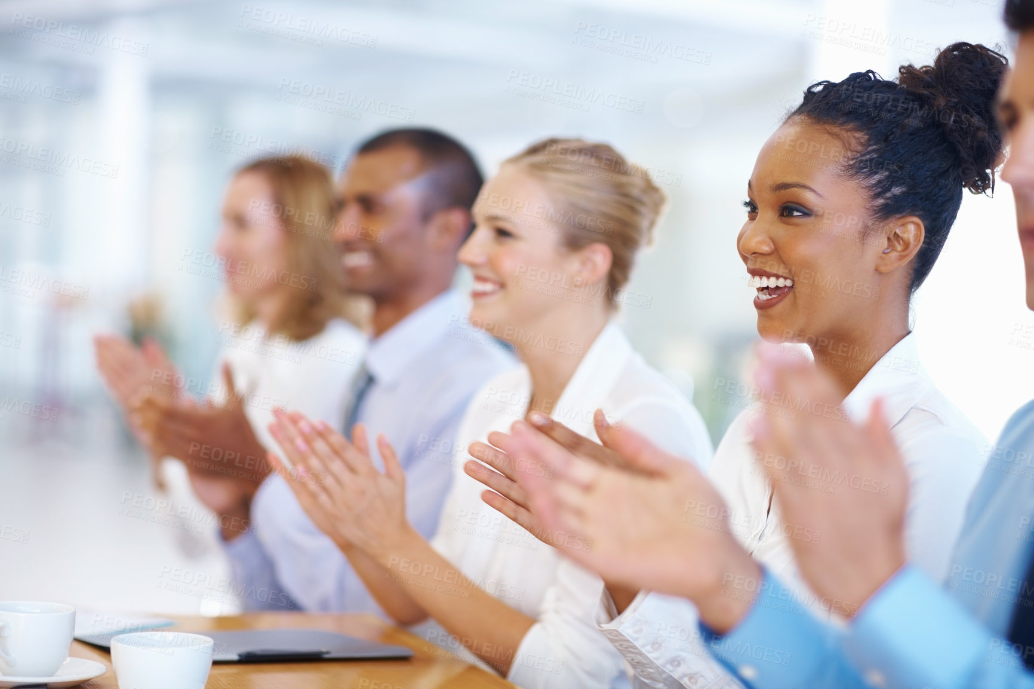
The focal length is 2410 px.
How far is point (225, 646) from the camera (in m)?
1.795
